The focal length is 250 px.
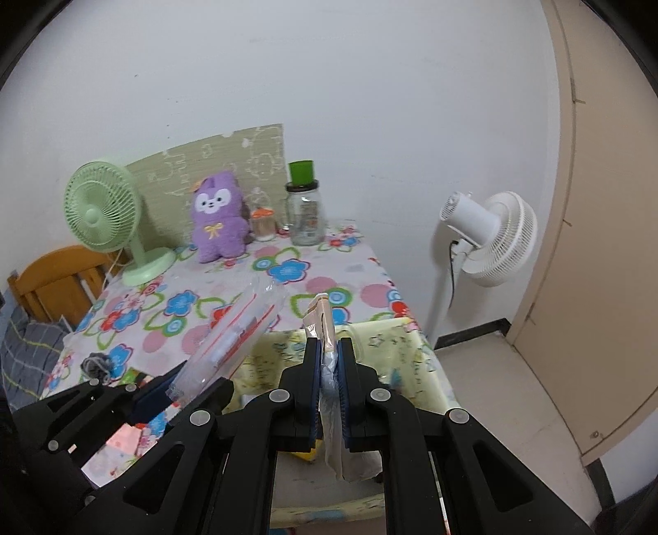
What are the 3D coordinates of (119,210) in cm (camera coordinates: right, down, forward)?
(-42.1, -14.4, 37.3)

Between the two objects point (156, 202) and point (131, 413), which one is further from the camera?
point (156, 202)

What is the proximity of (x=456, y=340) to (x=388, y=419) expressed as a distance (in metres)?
1.299

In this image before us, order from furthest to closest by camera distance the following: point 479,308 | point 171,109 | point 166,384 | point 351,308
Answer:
point 479,308, point 171,109, point 351,308, point 166,384

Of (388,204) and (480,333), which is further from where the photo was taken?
(480,333)

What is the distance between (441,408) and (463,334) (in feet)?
3.892

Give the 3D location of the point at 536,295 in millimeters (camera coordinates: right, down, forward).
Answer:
(982, 64, 886)

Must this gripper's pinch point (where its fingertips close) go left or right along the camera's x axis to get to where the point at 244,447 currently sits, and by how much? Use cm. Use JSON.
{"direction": "left", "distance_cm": 2.3}

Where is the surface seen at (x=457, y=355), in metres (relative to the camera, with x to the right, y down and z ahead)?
(0.660, 0.371, 1.117)

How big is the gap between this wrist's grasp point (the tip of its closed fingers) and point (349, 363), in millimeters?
33

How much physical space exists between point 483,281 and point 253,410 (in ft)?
2.252

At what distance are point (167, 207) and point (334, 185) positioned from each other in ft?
1.546

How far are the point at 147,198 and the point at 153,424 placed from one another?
1.988 ft

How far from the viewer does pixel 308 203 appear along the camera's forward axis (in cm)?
51.5

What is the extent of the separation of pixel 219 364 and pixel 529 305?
1.327 metres

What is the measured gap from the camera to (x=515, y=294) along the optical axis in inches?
39.83

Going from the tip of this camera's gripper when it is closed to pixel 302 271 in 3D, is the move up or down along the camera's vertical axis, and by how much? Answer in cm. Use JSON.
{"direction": "up", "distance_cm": 5.6}

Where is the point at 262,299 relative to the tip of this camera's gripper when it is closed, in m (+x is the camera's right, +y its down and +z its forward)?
(-0.042, -0.025, 0.030)

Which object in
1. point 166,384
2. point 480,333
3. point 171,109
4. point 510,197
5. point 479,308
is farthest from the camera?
point 480,333

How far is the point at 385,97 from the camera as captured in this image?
1.697 feet

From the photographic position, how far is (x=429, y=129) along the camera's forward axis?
0.575 meters

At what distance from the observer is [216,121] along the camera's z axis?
1.622 ft

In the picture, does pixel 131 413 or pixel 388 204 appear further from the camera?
pixel 388 204

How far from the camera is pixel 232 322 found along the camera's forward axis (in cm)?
14.3

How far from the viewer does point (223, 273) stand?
50.1 cm

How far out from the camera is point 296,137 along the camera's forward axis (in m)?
0.557

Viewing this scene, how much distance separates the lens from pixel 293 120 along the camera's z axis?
0.530 meters
